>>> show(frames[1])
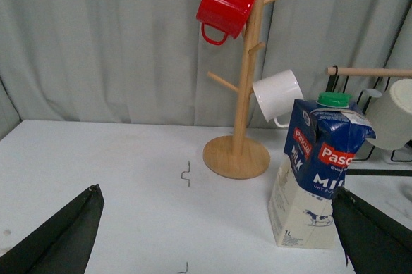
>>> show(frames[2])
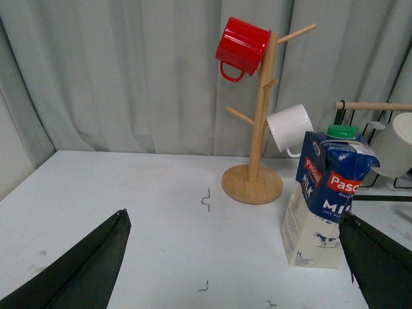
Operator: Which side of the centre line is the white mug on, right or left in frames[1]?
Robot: right
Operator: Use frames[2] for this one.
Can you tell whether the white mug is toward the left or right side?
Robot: right
